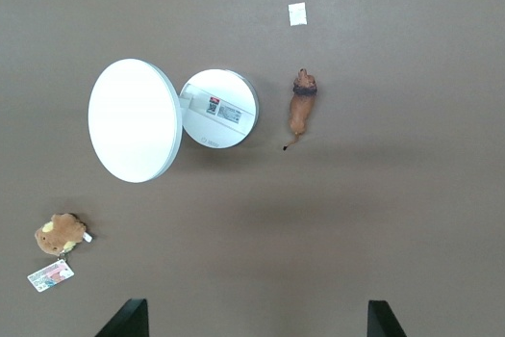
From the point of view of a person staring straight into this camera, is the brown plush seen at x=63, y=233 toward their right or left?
right
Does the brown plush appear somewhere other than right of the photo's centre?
yes
